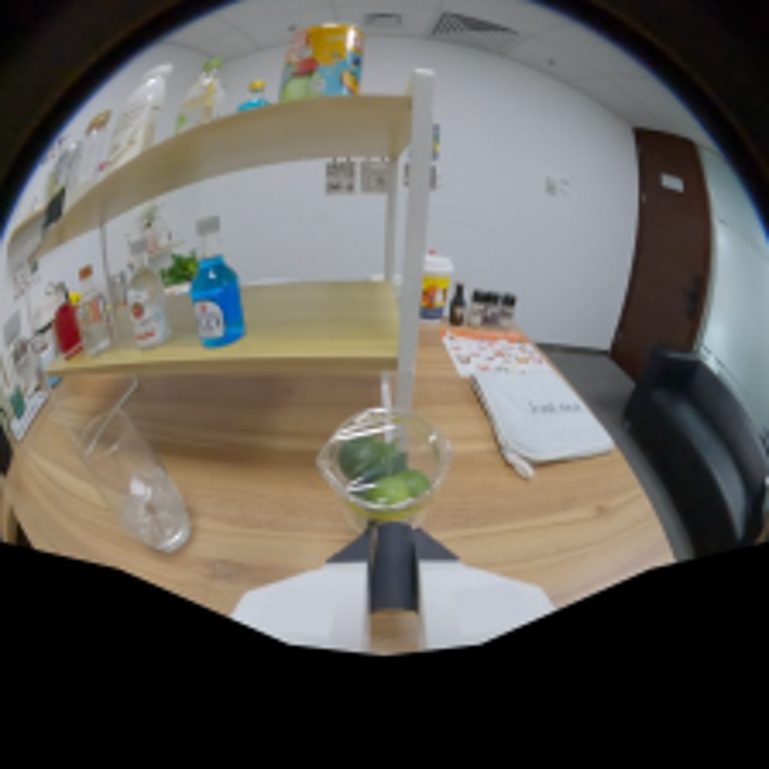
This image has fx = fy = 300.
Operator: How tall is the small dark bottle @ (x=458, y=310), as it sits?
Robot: It stands 7.0 cm high.
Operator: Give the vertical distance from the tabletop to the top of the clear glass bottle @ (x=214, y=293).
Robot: It reaches 25.0 cm.
